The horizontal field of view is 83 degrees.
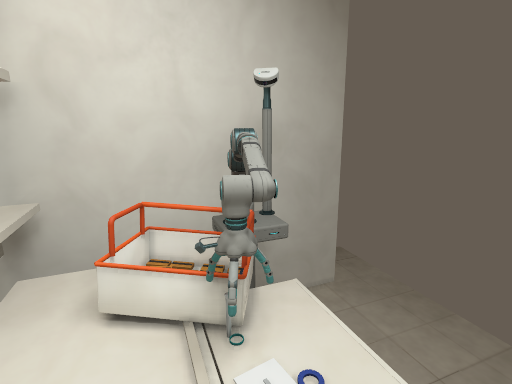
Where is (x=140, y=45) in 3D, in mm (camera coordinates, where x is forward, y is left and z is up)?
(1724, 684, 868)

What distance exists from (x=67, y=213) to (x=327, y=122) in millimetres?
1911

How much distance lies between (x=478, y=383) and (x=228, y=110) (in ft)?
7.115

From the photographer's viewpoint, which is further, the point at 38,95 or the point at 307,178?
the point at 307,178

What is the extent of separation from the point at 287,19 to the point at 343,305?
2161mm

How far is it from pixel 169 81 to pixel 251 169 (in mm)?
1305

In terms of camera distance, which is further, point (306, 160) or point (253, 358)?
point (306, 160)

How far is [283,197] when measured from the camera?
2287mm

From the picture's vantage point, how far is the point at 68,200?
1.746 m

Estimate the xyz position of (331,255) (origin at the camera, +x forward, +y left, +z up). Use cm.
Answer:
(258.4, -67.0, -56.4)

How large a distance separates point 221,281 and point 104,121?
4.350 feet

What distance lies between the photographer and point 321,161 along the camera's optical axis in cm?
235.1

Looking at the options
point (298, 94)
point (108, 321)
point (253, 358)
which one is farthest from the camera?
point (298, 94)

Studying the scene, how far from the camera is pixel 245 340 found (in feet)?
3.005

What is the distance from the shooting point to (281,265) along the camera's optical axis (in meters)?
2.408

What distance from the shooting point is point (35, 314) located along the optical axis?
3.455 ft

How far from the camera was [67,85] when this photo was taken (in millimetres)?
1632

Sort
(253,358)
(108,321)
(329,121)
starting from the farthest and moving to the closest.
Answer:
(329,121)
(108,321)
(253,358)

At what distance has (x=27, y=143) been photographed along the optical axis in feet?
5.306

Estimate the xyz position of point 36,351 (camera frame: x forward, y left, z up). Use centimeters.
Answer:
(87.8, 66.2, -48.1)

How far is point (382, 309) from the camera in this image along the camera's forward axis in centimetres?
224.1

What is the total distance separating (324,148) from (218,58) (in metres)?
1.046

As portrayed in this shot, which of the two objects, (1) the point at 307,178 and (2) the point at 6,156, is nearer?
(2) the point at 6,156
